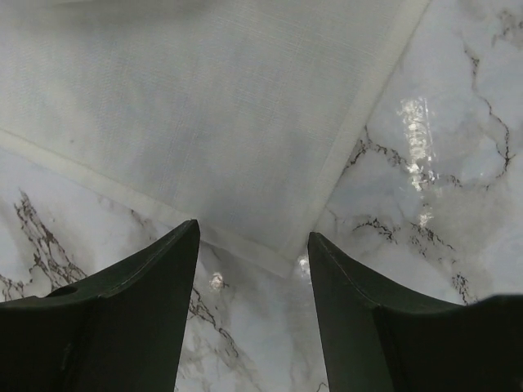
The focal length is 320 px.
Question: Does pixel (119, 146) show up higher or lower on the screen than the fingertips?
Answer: Pixel (119, 146) is higher in the shot.

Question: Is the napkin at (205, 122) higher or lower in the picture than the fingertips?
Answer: The napkin at (205, 122) is higher in the picture.

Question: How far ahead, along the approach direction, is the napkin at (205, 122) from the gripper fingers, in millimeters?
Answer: 38 mm from the fingertips.

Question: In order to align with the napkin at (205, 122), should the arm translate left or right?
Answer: It's left for the napkin at (205, 122).

